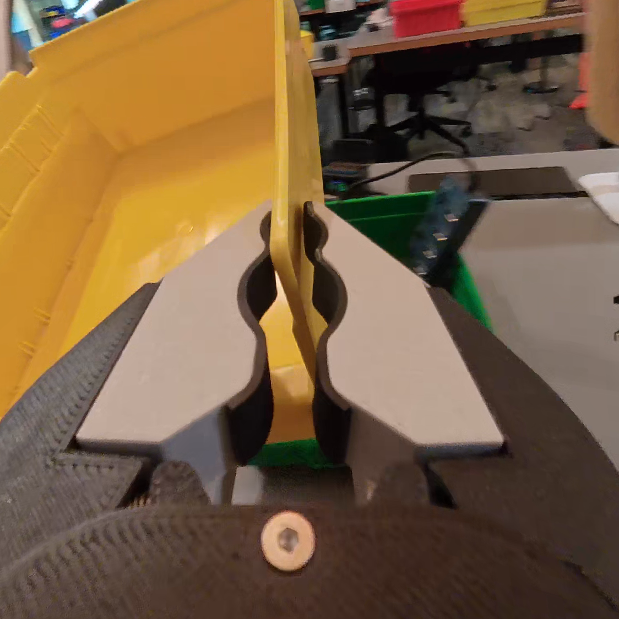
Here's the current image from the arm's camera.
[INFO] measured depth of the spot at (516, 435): 70 millimeters.
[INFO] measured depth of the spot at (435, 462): 67 millimeters.
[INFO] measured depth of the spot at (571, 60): 3624 millimeters.
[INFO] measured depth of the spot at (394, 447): 70 millimeters.
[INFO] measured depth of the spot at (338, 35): 2474 millimeters.
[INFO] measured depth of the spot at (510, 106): 3036 millimeters.
